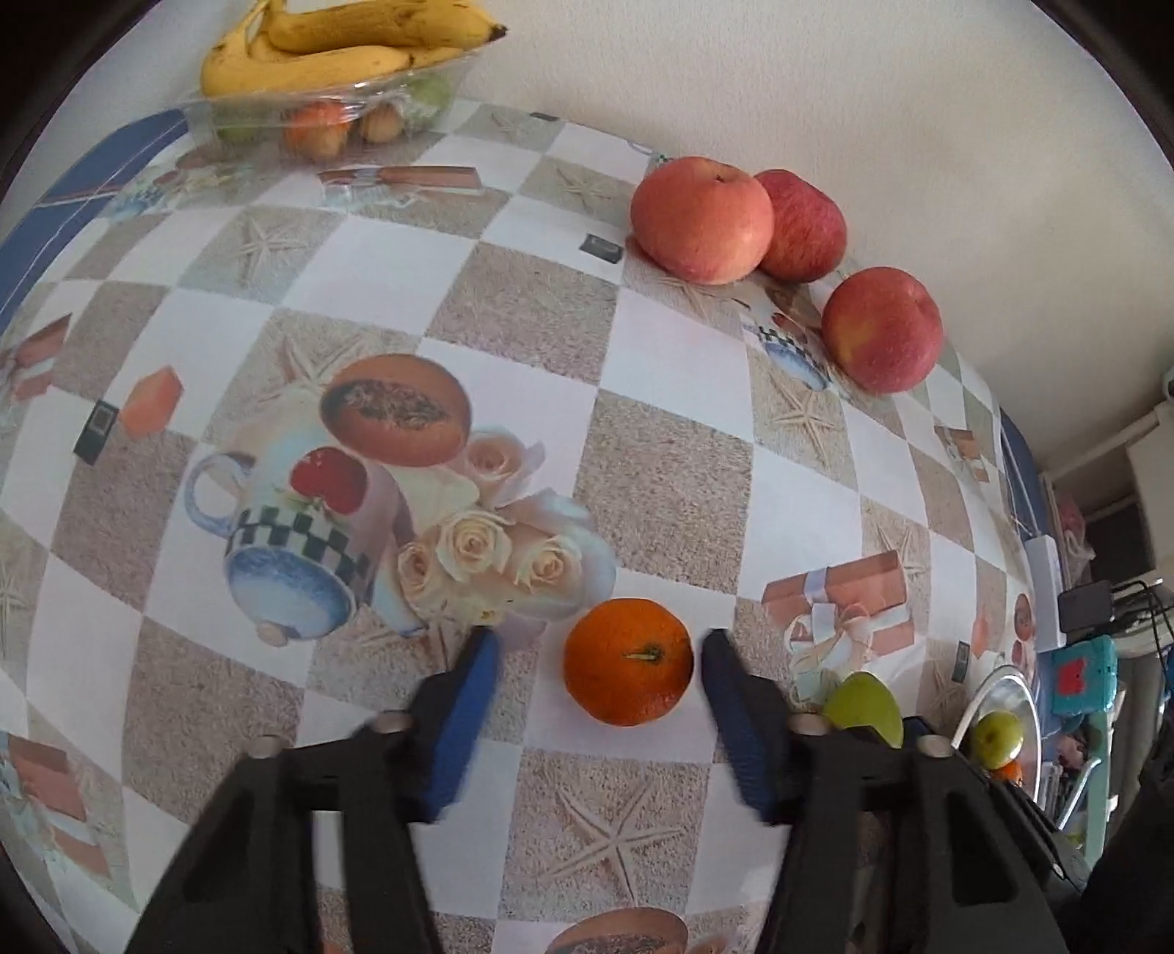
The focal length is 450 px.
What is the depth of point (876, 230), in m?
0.260
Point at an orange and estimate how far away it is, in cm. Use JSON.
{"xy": [628, 661], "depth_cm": 10.6}
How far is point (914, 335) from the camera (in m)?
0.182
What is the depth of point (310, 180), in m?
0.148
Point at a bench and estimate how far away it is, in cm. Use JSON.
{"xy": [514, 309], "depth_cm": 15.6}
